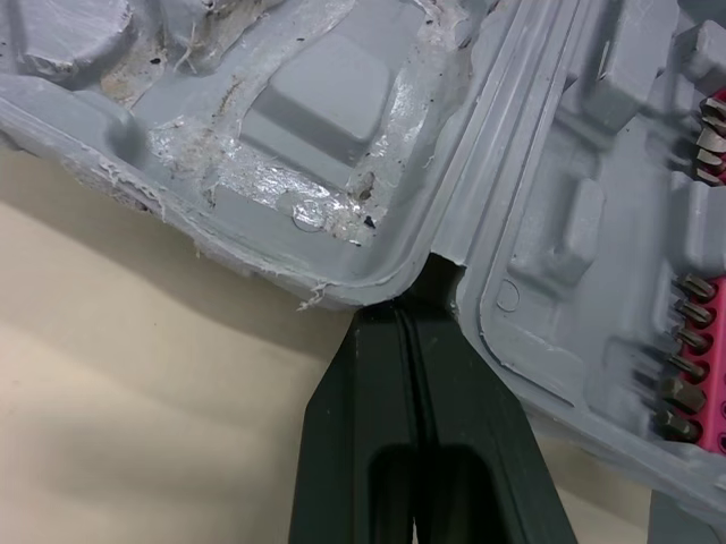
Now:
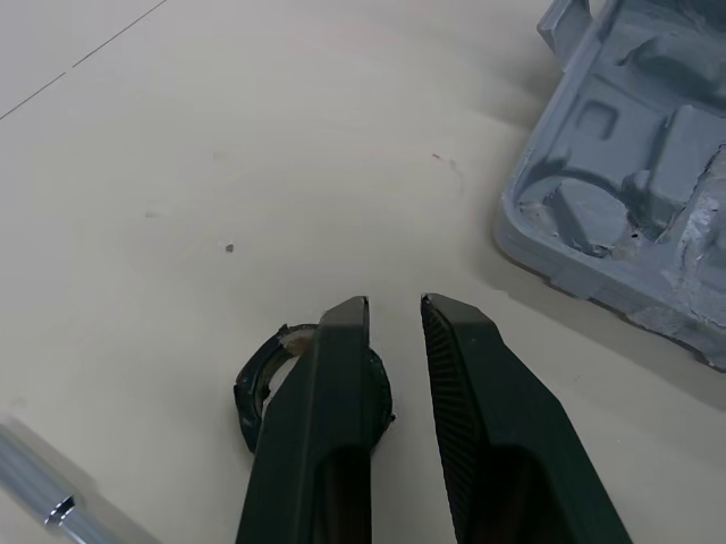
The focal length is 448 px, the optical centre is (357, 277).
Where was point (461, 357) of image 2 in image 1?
on the gripper
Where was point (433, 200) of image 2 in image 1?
out of view
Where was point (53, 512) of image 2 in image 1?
out of view
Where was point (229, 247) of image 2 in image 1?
out of view
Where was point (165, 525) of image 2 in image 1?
out of view
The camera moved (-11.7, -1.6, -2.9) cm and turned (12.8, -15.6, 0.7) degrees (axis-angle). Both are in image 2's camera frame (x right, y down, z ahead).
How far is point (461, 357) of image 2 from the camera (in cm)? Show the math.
Same point in image 1: it moves with the camera, so can't triangulate
Depth ≈ 7.0 cm
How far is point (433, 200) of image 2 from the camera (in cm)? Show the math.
Same point in image 1: out of view, so can't triangulate
Depth ≈ 15.7 cm
